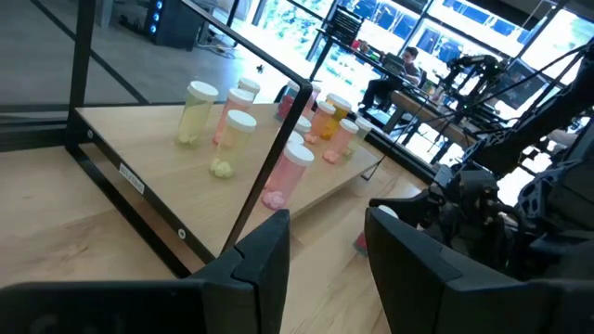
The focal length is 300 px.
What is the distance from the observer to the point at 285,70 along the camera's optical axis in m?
0.16

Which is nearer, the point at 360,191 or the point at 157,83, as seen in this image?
the point at 360,191

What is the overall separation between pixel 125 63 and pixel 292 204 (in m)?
2.64

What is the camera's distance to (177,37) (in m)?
3.13

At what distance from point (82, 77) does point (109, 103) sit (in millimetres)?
1895

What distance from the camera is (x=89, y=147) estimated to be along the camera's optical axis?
11.91 inches

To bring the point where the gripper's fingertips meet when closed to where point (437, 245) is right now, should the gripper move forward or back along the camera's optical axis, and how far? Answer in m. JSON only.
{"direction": "back", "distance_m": 0.036}

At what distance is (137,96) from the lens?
6.622ft

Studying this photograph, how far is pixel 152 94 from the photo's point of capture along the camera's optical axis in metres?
2.18

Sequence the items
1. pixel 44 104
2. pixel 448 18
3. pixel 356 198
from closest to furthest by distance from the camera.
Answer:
pixel 356 198
pixel 44 104
pixel 448 18

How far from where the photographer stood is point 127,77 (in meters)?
2.21

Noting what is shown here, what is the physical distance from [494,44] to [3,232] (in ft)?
13.04

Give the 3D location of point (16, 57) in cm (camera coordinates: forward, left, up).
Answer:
(178.7, 170.2, 67.8)

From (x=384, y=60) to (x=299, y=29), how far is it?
1.17 metres

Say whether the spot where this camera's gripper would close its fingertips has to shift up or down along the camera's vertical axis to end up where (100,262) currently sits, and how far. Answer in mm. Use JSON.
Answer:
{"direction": "down", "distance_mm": 49}

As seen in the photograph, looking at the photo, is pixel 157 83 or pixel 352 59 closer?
pixel 157 83

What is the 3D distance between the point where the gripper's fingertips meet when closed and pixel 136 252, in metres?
0.20

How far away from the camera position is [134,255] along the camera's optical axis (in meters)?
0.23

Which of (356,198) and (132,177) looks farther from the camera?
(356,198)

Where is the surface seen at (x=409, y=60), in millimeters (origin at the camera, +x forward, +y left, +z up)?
(3102, -1138, 1133)

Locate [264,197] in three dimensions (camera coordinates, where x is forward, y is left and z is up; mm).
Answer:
(287, 33, -26)

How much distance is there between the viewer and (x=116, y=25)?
2.97 meters

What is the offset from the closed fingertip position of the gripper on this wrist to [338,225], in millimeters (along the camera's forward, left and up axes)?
(286, -40, -55)

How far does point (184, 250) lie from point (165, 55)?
3165 mm

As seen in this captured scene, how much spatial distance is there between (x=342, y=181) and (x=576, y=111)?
0.40 m

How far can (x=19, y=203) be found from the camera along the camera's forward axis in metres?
0.23

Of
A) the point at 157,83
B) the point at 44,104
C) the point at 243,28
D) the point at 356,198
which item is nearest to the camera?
the point at 356,198
